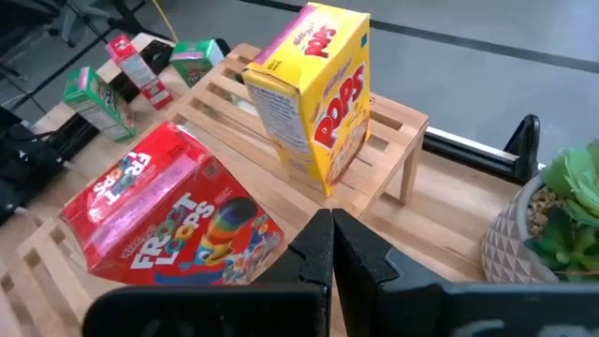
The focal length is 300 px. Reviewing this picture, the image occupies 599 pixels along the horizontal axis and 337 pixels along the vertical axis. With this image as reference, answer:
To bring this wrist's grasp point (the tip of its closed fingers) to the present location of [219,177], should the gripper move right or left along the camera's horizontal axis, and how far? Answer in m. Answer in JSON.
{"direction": "left", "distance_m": 0.054}

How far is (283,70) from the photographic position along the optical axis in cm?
15.9

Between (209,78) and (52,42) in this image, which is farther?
(52,42)

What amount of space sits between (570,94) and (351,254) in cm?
182.2

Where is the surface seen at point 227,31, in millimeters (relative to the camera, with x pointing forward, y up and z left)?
(2218, 1010, 569)

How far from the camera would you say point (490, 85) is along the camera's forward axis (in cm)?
149.9

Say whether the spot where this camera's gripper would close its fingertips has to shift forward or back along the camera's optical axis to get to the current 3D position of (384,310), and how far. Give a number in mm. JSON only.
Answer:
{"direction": "back", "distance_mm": 54}

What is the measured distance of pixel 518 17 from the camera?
5.619 ft

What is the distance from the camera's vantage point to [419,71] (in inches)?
64.76

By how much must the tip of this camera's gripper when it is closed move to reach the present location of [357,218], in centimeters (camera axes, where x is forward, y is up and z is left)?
(13.3, -2.2, -3.2)

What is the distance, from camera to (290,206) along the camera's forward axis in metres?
0.26

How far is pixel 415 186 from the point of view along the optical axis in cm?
41.9

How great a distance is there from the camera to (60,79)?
90.24 inches

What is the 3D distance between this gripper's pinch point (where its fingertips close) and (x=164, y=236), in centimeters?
8.9

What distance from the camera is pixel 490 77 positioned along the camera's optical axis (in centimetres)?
152.6

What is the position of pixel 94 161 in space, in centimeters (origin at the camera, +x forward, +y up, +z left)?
(58.3, 1.3, 41.1)

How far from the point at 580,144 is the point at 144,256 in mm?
1663

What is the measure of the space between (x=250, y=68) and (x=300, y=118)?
3.9cm

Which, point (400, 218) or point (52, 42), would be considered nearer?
point (400, 218)

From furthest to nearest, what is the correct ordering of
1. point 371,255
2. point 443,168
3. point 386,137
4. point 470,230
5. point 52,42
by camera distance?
point 52,42 → point 443,168 → point 470,230 → point 386,137 → point 371,255

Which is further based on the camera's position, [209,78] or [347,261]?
[209,78]

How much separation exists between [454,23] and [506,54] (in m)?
0.38

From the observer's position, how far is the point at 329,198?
0.25m

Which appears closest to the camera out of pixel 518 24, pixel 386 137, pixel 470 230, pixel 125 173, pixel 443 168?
pixel 125 173

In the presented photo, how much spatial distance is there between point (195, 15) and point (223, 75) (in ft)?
8.18

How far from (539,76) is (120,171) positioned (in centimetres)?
187.0

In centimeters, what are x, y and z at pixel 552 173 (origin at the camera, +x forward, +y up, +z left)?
(25.1, -0.4, -20.8)
